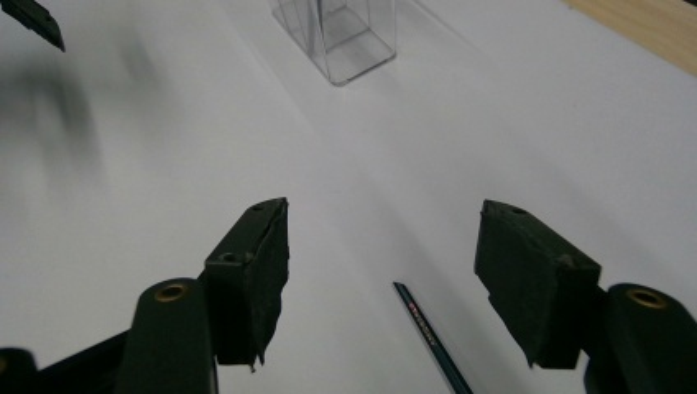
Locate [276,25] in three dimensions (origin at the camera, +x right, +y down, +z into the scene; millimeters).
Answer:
(-65, -158, 326)

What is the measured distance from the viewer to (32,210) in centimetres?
26.8

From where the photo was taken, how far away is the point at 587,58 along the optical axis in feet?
0.84

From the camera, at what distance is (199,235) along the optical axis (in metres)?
0.23

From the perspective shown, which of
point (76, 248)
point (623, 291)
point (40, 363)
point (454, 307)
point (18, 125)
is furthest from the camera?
point (18, 125)

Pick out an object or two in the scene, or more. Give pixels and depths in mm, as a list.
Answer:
- dark pencil [429,335]: 185 mm

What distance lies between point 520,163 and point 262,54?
22.7 centimetres

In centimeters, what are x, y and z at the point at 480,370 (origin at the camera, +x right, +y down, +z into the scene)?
(6.5, 8.5, 17.4)

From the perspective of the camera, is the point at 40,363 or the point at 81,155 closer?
the point at 40,363

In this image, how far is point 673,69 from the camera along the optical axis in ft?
0.79

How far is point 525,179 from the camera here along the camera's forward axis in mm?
218

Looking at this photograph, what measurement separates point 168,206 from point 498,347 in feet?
0.74

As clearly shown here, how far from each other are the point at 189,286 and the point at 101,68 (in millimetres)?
366

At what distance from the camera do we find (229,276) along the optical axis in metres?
0.07

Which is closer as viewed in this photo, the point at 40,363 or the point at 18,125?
the point at 40,363

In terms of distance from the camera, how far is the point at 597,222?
7.85 inches

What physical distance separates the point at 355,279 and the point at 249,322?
13.9cm

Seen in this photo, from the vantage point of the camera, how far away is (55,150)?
0.29 m
